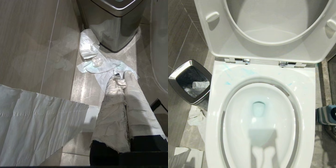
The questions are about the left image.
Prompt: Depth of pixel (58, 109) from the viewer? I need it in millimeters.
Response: 247

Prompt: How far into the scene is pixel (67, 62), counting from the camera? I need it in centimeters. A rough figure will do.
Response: 56

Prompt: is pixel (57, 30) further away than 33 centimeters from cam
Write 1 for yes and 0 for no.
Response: 1

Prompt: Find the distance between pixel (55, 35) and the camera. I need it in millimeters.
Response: 433

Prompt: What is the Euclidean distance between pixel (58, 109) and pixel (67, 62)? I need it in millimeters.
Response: 338

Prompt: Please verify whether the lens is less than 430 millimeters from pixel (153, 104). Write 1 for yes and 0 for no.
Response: 0

